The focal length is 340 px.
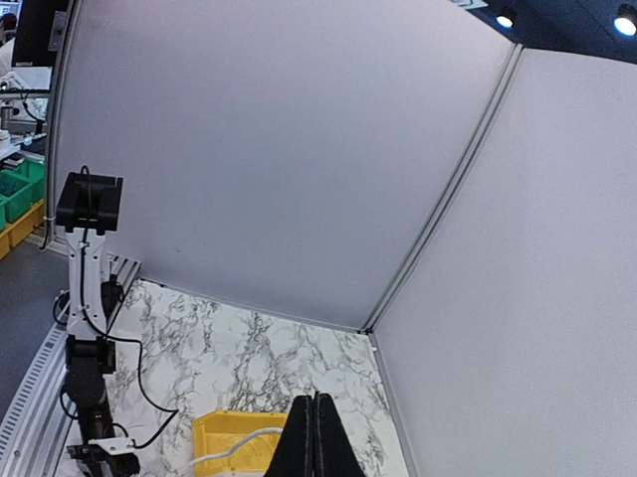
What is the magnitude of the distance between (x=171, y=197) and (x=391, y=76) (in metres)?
0.610

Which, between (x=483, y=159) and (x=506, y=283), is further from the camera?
(x=483, y=159)

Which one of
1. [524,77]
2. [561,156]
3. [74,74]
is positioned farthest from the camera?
[524,77]

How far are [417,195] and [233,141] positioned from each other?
493 millimetres

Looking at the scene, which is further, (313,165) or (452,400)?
(313,165)

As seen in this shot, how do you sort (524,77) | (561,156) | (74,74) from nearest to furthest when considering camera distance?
(561,156), (74,74), (524,77)

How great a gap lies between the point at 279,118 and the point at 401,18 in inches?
14.63

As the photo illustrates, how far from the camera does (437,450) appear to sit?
61.5cm

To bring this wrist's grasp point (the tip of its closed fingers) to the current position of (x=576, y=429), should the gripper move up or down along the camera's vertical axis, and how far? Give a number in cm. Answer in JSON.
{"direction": "down", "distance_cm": 24.5}

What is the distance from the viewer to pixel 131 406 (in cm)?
54.1

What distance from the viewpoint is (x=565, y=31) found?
308.5cm

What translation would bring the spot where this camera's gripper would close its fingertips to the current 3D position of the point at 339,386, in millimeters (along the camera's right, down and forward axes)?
(73, 324, 709)

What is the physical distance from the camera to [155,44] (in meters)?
0.630

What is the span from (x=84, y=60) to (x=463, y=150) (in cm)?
98.1

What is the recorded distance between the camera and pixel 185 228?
0.864 meters

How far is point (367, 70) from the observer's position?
2.333 ft

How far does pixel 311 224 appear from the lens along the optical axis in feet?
2.932

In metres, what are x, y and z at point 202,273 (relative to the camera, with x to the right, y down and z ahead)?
(-0.304, 0.107, 0.936)

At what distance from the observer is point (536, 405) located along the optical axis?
444 mm

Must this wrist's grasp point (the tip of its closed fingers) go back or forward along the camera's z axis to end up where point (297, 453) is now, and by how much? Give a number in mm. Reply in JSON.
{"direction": "back", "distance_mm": 30}

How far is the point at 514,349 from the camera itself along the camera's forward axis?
541 millimetres

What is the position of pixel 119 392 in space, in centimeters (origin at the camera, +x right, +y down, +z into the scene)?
(-37.4, 30.7, 55.7)

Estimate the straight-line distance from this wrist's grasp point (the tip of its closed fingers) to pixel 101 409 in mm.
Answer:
484

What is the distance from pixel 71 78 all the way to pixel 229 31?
0.408m

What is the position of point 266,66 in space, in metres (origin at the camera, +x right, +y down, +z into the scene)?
(-0.096, -0.373, 0.688)

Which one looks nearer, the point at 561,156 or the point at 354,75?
the point at 561,156

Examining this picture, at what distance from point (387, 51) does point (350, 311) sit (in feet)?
2.484
